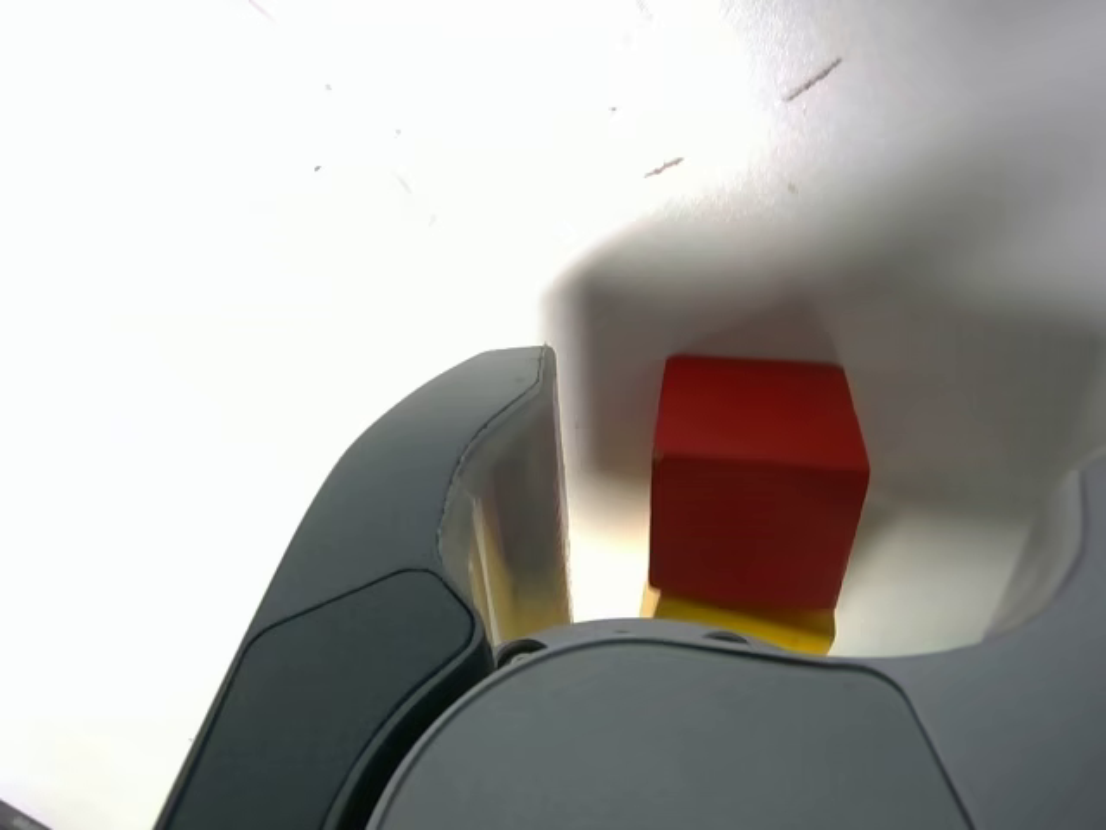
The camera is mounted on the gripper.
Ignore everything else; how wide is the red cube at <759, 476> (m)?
Maybe 0.040 m.

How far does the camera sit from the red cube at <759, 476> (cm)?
Estimated at 13.0 cm.

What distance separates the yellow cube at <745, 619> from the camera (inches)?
5.9 in from the camera.

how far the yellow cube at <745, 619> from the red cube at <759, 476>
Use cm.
Around 3.9 cm.

